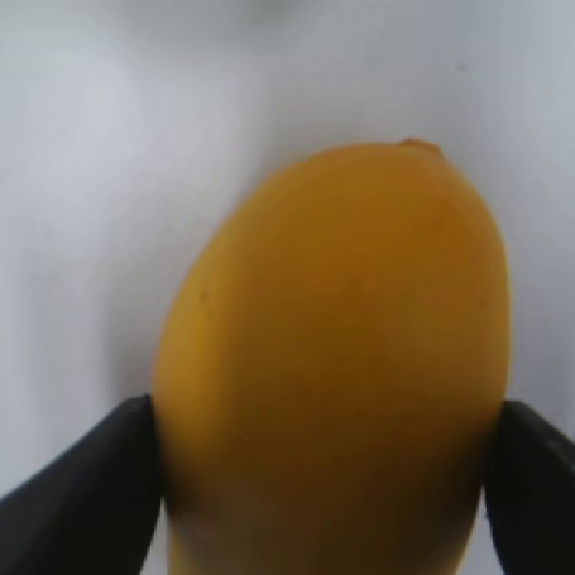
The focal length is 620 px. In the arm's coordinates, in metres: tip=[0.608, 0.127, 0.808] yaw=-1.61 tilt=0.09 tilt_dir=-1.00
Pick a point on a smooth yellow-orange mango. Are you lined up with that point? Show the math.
Smooth yellow-orange mango: at (329, 373)
Where the gripper would land: (322, 464)
Gap right in the picture ~ 0.000 m
Gap up in the picture ~ 0.026 m
Picture right, in the arm's axes = (cos(yaw), sin(yaw)) = (cos(-1.61), sin(-1.61)) = (-0.039, -0.999)
Picture up, in the arm's axes = (-sin(yaw), cos(yaw)) = (0.999, -0.039)
Move = gap right * picture right + gap up * picture up = 0.000 * (-0.039, -0.999) + 0.026 * (0.999, -0.039) = (0.026, -0.001) m
Goal = tip + move = (0.608, 0.127) + (0.026, -0.001) = (0.634, 0.126) m
Length of the move = sqrt(0.026**2 + (-0.001)**2) = 0.026 m
Lined up (within 0.02 m)? 0.026 >= 0.02, so no
